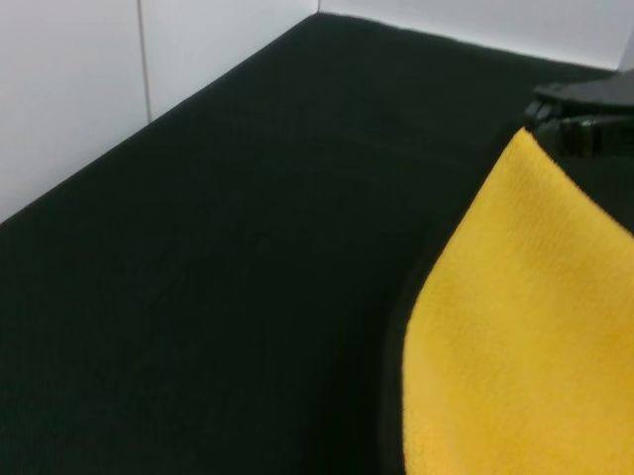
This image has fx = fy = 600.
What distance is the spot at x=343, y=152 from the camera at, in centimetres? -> 56.8 cm or so.
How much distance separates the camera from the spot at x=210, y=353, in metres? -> 0.358 m, roughly.
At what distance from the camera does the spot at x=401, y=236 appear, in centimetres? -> I'd say 47.0 cm.
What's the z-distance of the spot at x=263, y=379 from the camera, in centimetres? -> It's roughly 34.6 cm from the lens.
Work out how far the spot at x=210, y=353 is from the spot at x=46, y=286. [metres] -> Close to 0.121 m.
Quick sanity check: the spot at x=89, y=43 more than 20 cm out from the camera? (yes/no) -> Yes.
